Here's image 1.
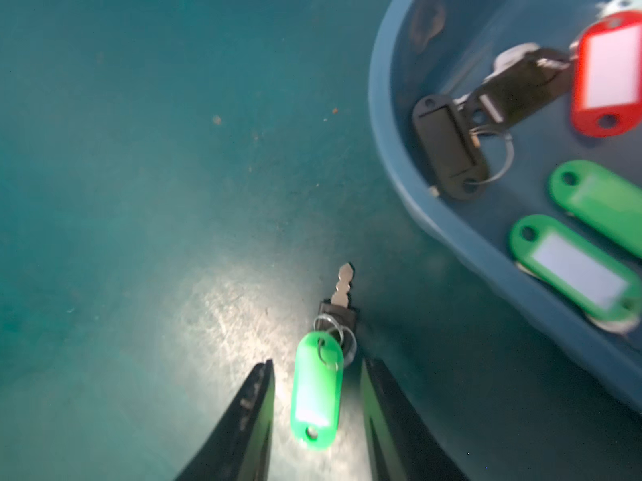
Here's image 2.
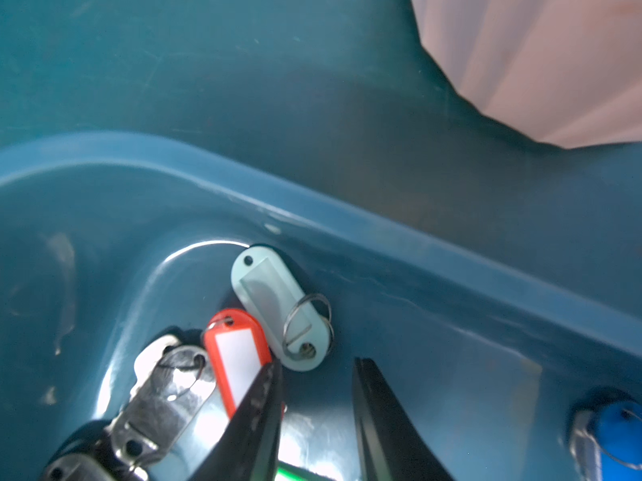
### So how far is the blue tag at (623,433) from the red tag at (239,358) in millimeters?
~143 mm

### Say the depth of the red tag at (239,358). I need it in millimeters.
~95 mm

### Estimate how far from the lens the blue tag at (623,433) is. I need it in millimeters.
~106 mm

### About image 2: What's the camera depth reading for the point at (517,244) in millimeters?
~115 mm

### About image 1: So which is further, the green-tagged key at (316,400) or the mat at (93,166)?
The mat

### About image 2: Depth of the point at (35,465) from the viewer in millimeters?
~96 mm

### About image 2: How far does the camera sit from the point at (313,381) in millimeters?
~109 mm

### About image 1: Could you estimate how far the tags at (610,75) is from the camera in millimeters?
~116 mm

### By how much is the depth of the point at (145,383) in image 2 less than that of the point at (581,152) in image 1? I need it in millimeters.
27 mm

